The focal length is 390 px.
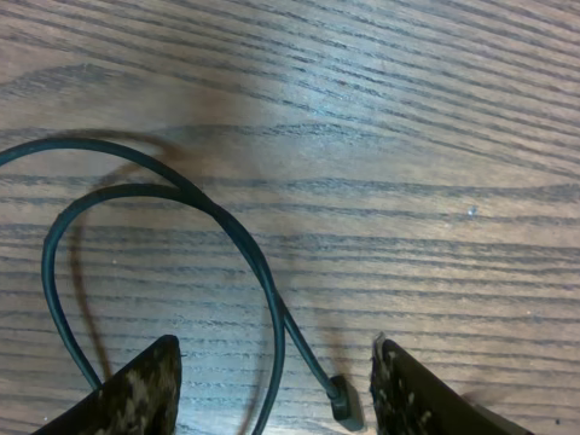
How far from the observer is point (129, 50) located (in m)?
0.124

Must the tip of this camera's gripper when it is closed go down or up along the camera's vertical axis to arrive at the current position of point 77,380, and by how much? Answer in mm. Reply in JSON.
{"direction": "down", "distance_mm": 28}

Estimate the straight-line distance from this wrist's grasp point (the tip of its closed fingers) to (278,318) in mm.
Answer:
54

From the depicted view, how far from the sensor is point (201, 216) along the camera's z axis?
0.139m

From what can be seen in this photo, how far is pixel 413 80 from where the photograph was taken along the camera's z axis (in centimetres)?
13.8

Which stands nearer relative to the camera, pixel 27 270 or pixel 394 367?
pixel 394 367

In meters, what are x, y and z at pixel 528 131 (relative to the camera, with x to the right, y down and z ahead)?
(0.089, -0.032, 0.148)

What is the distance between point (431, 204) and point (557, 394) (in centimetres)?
11.1

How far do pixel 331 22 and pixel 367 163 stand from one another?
49mm

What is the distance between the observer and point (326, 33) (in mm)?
131

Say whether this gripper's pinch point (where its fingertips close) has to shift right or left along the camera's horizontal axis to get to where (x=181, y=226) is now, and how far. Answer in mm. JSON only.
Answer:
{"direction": "left", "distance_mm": 35}

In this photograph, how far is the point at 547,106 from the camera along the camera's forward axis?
0.147 meters

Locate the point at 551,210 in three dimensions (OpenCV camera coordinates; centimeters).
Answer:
(10.3, -0.3, 15.7)

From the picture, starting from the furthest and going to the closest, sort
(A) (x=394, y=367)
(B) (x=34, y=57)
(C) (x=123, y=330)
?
(C) (x=123, y=330) → (B) (x=34, y=57) → (A) (x=394, y=367)

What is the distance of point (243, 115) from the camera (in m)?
0.133

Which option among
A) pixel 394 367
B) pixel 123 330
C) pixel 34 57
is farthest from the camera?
pixel 123 330

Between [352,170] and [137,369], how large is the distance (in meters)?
0.098

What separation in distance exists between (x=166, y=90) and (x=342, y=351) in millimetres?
118

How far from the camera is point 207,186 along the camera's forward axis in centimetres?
13.7

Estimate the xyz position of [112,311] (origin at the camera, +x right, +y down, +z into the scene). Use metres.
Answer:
(-0.066, 0.035, 0.143)

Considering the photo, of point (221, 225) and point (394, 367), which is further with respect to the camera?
point (221, 225)

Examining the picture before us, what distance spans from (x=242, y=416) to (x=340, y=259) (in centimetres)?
7.7

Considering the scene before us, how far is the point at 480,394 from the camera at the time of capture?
0.172m

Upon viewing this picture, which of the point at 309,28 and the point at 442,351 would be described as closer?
the point at 309,28

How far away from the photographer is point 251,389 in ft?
0.517

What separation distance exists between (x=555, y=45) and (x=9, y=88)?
0.187 m

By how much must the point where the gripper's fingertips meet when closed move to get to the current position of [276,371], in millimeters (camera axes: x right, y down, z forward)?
(-2, 26, 58)
